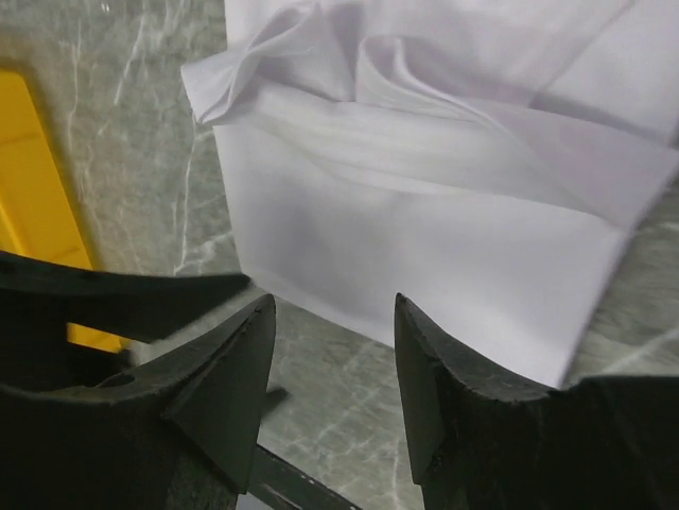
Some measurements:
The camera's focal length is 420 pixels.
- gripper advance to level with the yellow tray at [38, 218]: 197mm
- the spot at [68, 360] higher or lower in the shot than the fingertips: lower
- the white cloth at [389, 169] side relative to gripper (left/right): right
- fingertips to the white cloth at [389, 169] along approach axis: 86mm
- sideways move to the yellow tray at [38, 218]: left: 295mm
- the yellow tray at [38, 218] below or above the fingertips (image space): above
